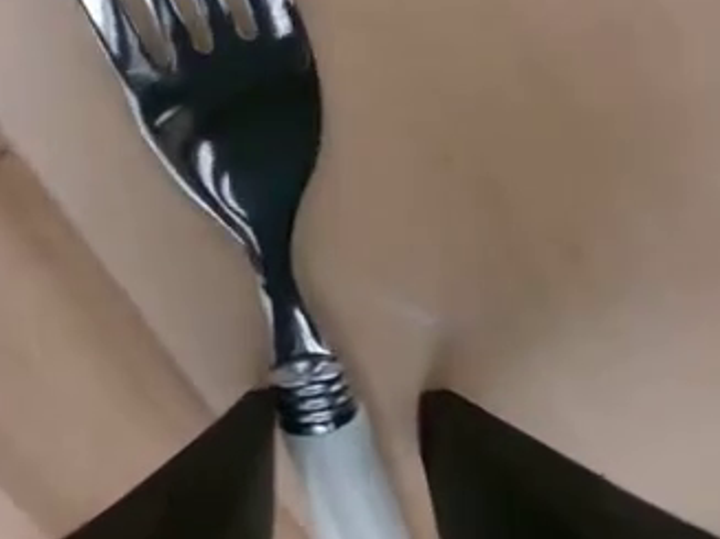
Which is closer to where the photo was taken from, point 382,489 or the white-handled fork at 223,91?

The white-handled fork at 223,91

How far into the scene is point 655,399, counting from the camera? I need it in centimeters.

9.1 cm

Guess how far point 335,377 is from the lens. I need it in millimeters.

86 mm

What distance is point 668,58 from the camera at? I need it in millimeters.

74 mm

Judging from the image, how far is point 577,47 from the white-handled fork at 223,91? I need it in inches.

1.4 in

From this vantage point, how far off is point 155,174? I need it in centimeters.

7.6 cm

